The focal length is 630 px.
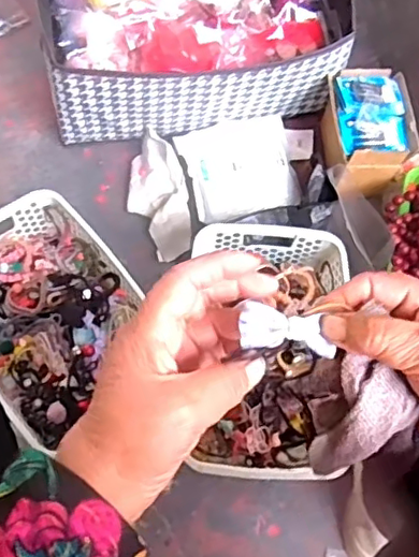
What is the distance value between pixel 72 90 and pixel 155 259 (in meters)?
0.247

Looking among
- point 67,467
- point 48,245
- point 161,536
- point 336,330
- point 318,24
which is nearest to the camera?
point 67,467

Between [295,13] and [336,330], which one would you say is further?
[295,13]

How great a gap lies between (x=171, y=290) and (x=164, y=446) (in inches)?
2.87

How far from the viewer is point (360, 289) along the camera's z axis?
0.342 m

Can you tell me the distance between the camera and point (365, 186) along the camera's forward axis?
0.921 metres

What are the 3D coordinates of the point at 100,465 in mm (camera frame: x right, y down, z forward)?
(-48, 83, 287)

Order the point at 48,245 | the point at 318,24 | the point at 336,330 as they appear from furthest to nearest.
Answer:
the point at 318,24
the point at 48,245
the point at 336,330

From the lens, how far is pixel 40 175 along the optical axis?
91.4 cm

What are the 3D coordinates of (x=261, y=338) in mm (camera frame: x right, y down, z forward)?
(26, 30, 320)

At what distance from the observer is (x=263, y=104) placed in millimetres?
903

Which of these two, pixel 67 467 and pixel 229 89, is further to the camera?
pixel 229 89

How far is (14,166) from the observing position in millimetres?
924

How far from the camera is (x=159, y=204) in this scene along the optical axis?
89.3 centimetres

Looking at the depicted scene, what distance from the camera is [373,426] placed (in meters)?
0.331

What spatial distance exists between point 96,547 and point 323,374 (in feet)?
0.476

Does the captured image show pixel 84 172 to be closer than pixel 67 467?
No

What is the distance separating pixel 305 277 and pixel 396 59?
49.4 cm

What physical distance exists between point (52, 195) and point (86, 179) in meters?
0.127

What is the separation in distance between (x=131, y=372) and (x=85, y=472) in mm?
48

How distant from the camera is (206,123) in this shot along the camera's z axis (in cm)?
92.9

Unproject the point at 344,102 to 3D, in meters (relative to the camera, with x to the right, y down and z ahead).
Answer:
(0.183, -0.240, 0.843)

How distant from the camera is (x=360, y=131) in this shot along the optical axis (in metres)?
0.838
